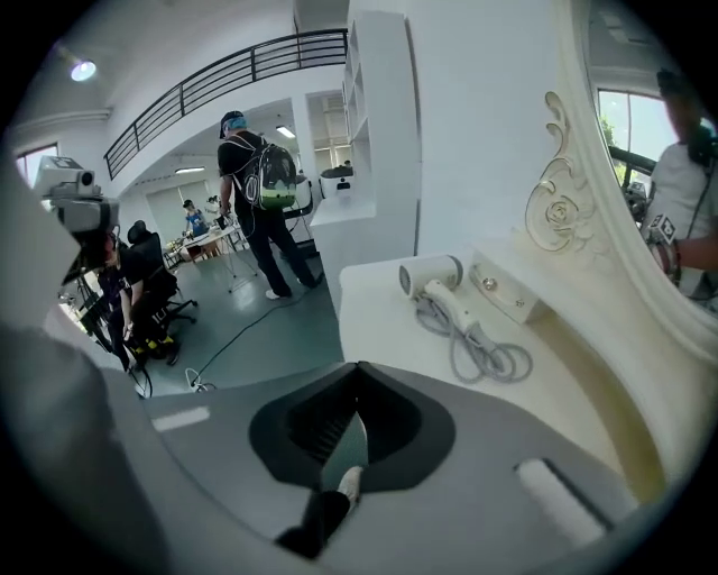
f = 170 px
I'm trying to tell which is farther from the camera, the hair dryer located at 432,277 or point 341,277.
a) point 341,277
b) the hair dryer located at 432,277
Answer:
a
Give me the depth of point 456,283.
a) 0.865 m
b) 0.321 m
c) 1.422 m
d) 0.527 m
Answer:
b
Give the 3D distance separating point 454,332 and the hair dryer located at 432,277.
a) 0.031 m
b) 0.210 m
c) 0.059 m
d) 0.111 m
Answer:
d
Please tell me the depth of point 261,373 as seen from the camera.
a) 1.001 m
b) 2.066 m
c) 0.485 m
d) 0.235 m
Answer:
a
